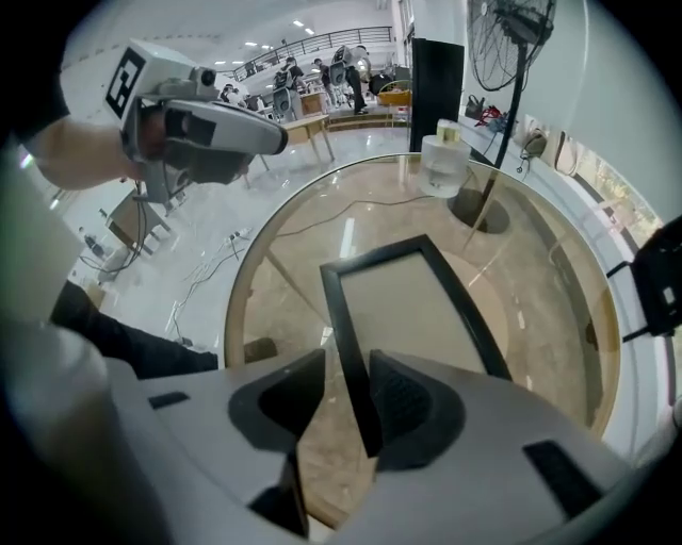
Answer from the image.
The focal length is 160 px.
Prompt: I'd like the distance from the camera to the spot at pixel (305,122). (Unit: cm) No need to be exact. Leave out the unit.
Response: 88

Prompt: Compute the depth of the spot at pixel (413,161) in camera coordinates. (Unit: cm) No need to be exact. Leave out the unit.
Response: 31

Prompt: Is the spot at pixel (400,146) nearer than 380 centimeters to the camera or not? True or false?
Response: true

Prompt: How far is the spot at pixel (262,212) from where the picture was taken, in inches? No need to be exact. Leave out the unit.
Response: 41

